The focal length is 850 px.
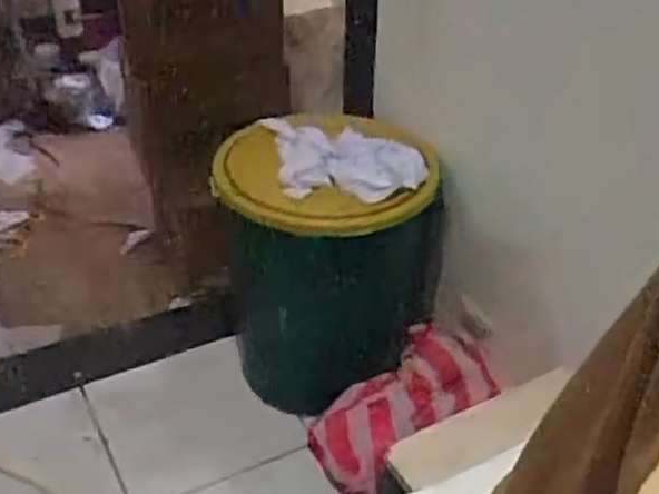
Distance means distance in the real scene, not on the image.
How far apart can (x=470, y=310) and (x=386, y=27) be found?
0.578 metres

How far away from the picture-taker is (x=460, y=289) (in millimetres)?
1694

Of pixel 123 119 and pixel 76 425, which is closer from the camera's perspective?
pixel 76 425

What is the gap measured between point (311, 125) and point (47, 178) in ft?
3.964

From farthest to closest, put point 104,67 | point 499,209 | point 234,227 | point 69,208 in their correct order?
1. point 104,67
2. point 69,208
3. point 499,209
4. point 234,227

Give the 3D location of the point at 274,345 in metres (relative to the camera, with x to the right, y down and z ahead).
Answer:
(-0.113, 0.203, 1.759)

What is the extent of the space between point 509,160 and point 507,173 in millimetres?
42

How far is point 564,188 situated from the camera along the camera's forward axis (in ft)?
5.987

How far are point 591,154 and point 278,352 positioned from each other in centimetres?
81.6

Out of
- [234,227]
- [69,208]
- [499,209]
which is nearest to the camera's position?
[234,227]

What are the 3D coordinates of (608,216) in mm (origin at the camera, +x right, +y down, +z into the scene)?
(584, -64, 1791)

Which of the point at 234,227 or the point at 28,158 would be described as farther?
the point at 28,158

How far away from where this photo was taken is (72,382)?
1.931m

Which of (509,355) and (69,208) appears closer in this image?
(509,355)

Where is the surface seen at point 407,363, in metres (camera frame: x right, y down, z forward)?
(0.157, 0.233, 1.711)

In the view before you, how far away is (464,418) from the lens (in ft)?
4.193

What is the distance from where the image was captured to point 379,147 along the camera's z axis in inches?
64.35

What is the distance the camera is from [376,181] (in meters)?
1.559

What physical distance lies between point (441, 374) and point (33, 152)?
1.591 m

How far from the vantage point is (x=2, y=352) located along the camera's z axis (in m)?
1.982

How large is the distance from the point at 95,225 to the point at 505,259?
1.310 m

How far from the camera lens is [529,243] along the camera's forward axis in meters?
1.745

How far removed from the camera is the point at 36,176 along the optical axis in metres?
2.601
